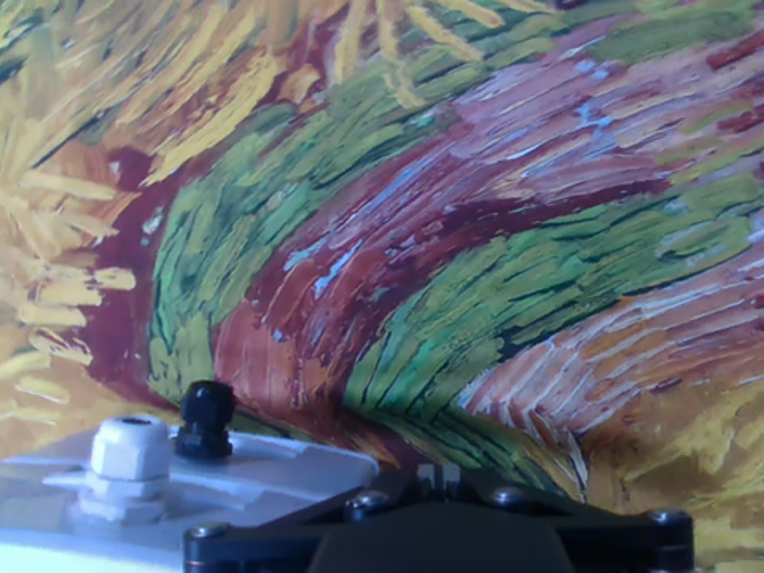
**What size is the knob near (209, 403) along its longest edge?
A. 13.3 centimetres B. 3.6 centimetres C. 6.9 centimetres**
B.

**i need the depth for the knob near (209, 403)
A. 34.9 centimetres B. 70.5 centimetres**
A.

